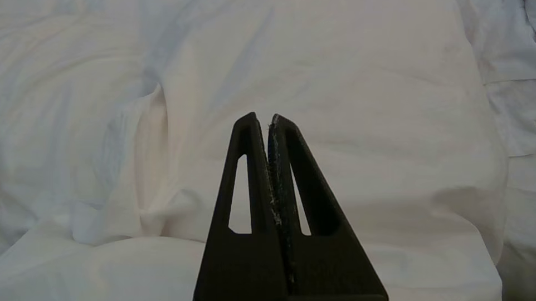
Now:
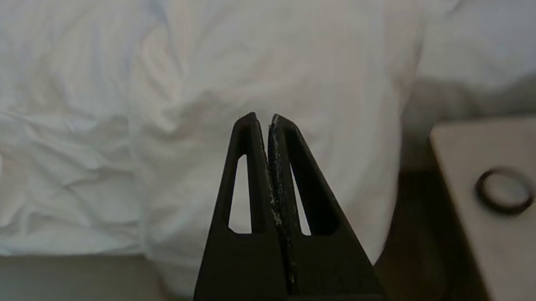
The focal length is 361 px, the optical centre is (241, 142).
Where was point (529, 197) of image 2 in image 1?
out of view
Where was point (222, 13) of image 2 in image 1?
[236, 106]
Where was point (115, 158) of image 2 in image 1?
hidden
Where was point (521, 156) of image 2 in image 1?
out of view
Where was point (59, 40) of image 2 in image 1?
[19, 98]
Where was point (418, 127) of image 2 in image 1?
hidden
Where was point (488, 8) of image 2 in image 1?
out of view
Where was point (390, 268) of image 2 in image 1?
out of view
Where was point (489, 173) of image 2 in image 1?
out of view
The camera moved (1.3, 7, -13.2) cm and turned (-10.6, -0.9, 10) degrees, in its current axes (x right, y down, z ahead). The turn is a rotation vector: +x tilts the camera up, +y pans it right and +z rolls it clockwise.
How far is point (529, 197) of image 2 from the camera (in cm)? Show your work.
Same point in image 1: out of view, so can't triangulate
Estimated depth ≈ 41.7 cm
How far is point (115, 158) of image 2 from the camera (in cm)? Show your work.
Same point in image 1: hidden, so can't triangulate
Estimated depth ≈ 49.2 cm
